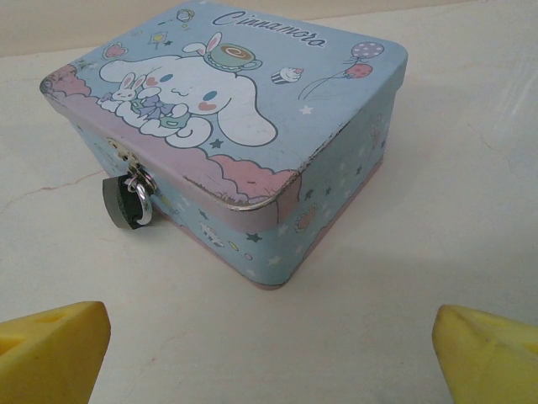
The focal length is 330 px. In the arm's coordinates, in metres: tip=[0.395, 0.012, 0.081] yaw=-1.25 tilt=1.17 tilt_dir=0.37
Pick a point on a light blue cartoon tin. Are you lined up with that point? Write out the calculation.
Light blue cartoon tin: at (234, 121)
Spot straight below the gripper: (288, 377)
Offset right in the image: about -0.017 m
Offset up in the image: about 0.086 m
Image right, in the arm's axes = (cos(yaw), sin(yaw)) = (cos(-1.25), sin(-1.25)) = (0.315, -0.949)
Image up, in the arm's axes = (-sin(yaw), cos(yaw)) = (0.949, 0.315)
Move = offset right * image right + offset up * image up = -0.017 * (0.315, -0.949) + 0.086 * (0.949, 0.315) = (0.076, 0.043) m
Target = tip + move = (0.395, 0.012) + (0.076, 0.043) = (0.471, 0.055) m
Distance to move = sqrt(0.076^2 + 0.043^2) = 0.087 m
Lined up (within 0.02 m)? 0.087 >= 0.02, so no
